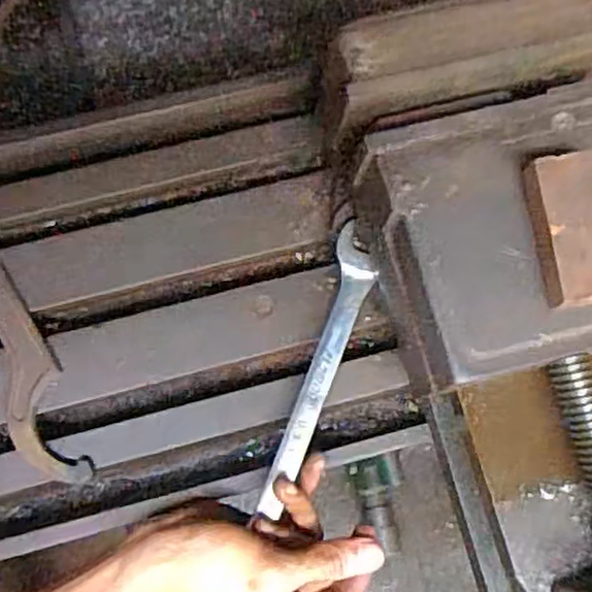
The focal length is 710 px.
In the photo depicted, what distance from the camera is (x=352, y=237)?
44.6 cm

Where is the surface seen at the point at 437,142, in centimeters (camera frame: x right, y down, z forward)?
(7.3, -7.9, 38.3)

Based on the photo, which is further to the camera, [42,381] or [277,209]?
[277,209]

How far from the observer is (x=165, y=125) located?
1.608ft

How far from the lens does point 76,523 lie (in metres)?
0.41

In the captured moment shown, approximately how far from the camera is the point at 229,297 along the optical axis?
0.46 meters

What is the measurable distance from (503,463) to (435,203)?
0.472 ft

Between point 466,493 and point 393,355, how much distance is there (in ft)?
0.31

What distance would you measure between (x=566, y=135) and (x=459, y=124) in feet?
0.18

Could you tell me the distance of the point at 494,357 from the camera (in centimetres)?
35.4

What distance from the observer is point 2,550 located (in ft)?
1.31

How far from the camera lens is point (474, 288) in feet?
1.19

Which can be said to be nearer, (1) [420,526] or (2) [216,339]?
(2) [216,339]

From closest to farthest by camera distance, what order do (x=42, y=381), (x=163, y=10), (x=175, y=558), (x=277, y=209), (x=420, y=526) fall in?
(x=175, y=558)
(x=42, y=381)
(x=277, y=209)
(x=420, y=526)
(x=163, y=10)

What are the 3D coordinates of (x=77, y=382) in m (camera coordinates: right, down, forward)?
(-0.134, 0.053, 0.429)

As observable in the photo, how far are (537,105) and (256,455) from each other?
261mm

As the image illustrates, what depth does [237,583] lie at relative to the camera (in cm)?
36.1

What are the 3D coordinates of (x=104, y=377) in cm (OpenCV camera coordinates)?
(-11.9, 5.1, 43.3)

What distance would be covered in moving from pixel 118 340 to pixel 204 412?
0.07 meters

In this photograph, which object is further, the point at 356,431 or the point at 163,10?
the point at 163,10

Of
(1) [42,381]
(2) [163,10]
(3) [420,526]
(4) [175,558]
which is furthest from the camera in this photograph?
(2) [163,10]

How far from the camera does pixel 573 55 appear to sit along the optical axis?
0.41 metres
